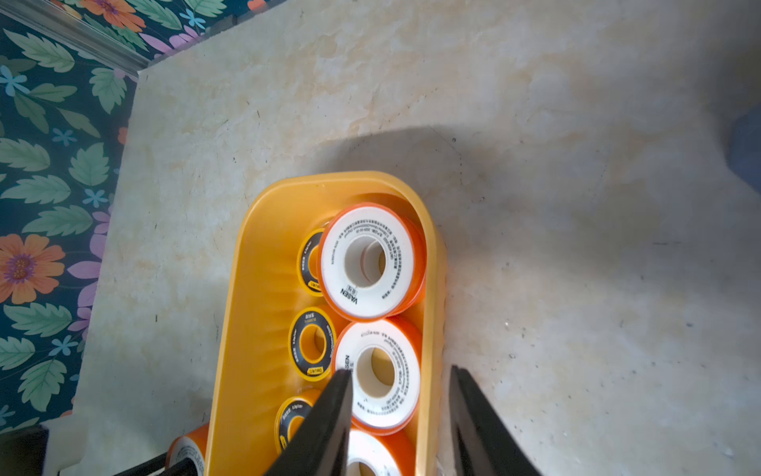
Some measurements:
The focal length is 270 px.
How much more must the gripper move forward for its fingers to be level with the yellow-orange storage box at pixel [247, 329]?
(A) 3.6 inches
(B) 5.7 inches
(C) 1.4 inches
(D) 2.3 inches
A
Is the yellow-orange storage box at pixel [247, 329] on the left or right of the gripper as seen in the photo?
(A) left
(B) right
A
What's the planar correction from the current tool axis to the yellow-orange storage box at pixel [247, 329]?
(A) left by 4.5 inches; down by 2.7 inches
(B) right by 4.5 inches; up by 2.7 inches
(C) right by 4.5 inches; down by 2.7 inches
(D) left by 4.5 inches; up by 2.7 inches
A
